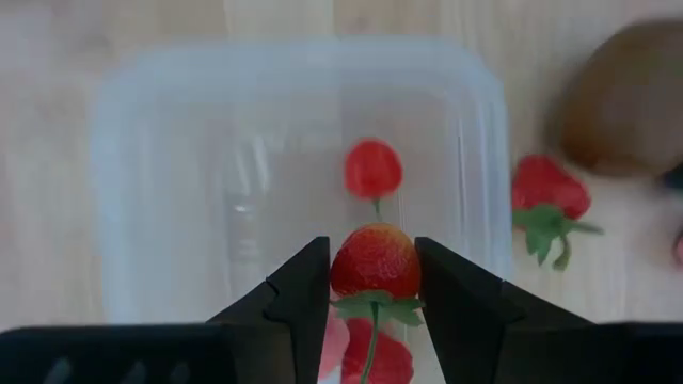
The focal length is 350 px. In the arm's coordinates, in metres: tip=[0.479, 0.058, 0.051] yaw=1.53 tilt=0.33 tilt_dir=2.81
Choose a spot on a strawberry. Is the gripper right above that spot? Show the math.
Strawberry: pixel (372, 259)
Going straight down, the gripper lands at: (376, 255)
Error right in the image: about -0.003 m
Error up in the image: about 0.002 m
Image right, in the arm's axes = (cos(yaw), sin(yaw)) = (cos(1.53), sin(1.53)) = (0.041, 0.999)
Image up, in the arm's axes = (-sin(yaw), cos(yaw)) = (-0.999, 0.041)
Move = error right * image right + error up * image up = -0.003 * (0.041, 0.999) + 0.002 * (-0.999, 0.041) = (-0.002, -0.003) m
Goal = tip + move = (0.479, 0.058) + (-0.002, -0.003) = (0.477, 0.055) m
Distance to move = sqrt((-0.002)^2 + (-0.003)^2) = 0.004 m
Lined up (within 0.02 m)? 0.004 < 0.02, so yes
